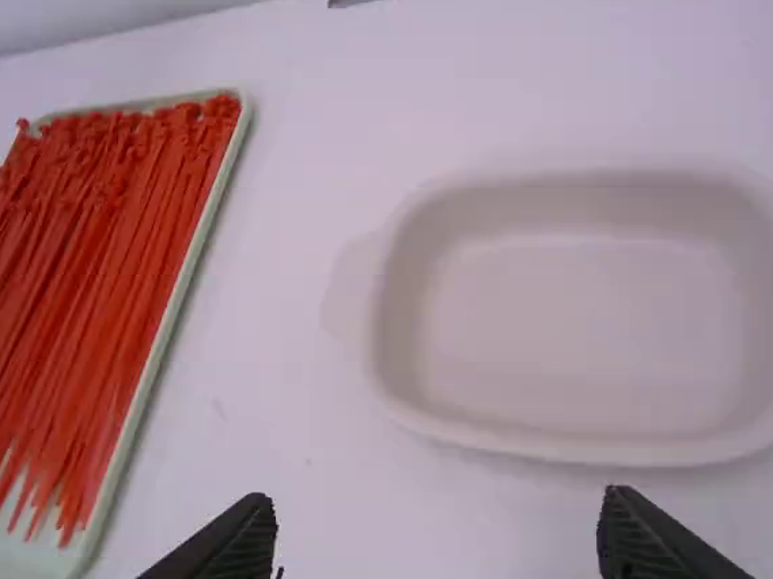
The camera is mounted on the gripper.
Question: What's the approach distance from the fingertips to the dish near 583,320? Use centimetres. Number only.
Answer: 17.7

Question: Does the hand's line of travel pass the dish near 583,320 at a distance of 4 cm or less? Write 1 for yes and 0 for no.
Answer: 0

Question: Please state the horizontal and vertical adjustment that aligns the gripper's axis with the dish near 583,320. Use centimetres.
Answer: 7.4 right, then 4.4 down

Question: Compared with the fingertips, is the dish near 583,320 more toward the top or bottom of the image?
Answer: top

